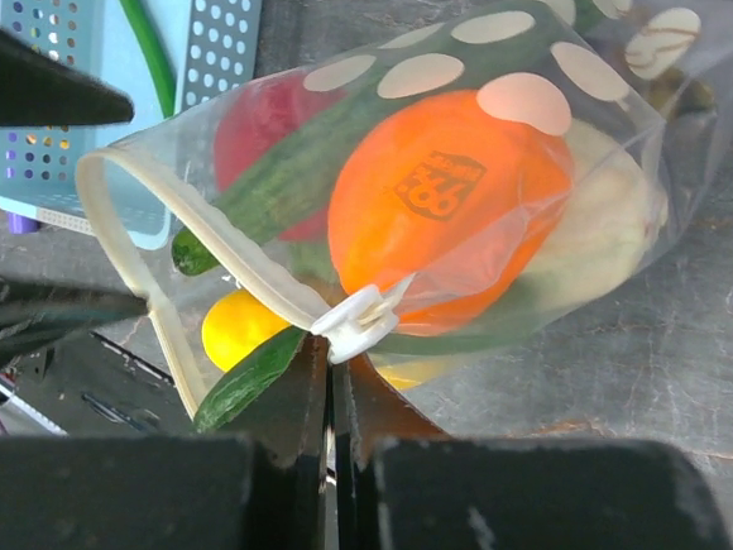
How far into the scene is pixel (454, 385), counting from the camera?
Roughly 368 mm from the viewpoint.

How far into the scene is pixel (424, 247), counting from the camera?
Roughly 154 mm from the viewpoint.

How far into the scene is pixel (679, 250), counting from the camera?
Roughly 306 mm from the viewpoint.

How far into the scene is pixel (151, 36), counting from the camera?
Roughly 441 mm from the viewpoint.

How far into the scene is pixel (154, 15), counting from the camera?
Roughly 451 mm from the viewpoint.

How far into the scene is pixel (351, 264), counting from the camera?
Roughly 151 mm from the viewpoint.

